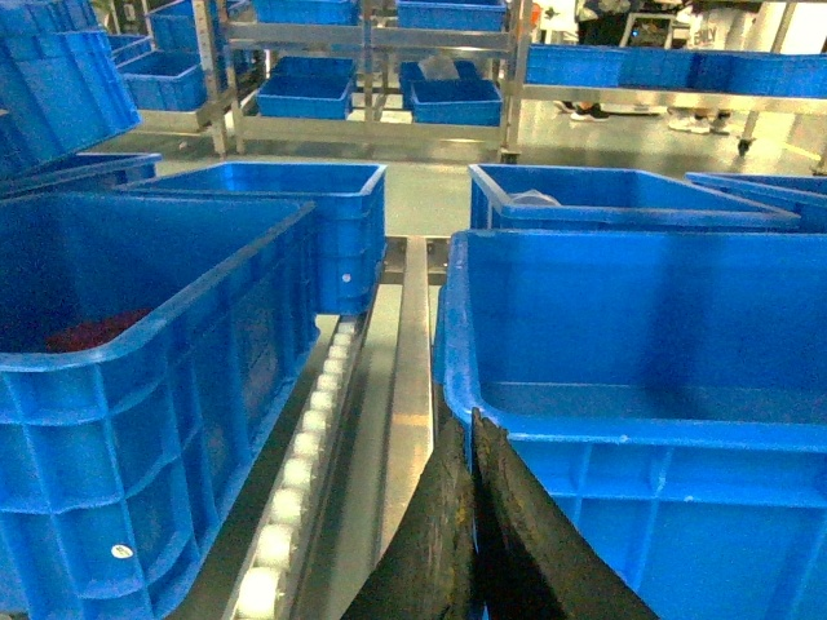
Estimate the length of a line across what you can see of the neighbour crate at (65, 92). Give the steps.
Physical span ~ 18.8 cm
Edge pixels: (62, 35), (70, 153)
Span in pixels = sqrt((70 - 62)**2 + (153 - 35)**2) = 118 px
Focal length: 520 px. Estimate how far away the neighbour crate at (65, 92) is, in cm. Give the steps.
Depth = focal length * physical span / span in pixels = 520 * 18.8 / 118 = 82.8 cm
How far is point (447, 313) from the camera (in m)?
0.29
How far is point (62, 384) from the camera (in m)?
0.22
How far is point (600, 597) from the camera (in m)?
0.06
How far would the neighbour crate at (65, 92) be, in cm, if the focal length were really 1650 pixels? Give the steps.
Depth = focal length * physical span / span in pixels = 1650 * 18.8 / 118 = 262.9 cm
